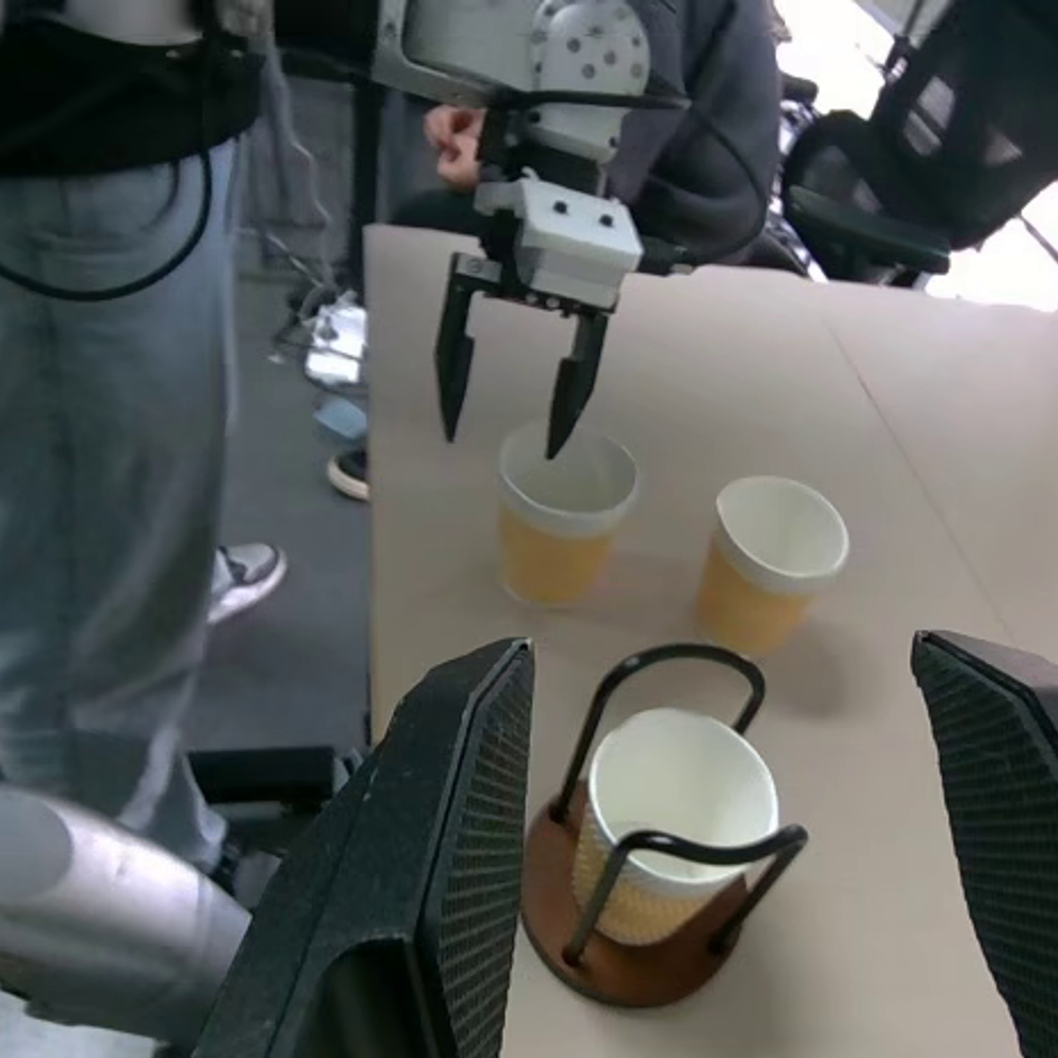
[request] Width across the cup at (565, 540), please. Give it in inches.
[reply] 2.5
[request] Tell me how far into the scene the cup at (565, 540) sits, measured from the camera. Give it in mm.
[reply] 463
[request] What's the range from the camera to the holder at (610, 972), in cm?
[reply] 36.8
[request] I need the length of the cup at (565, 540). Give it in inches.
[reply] 3.5
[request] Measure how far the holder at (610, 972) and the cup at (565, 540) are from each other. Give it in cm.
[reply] 20.4
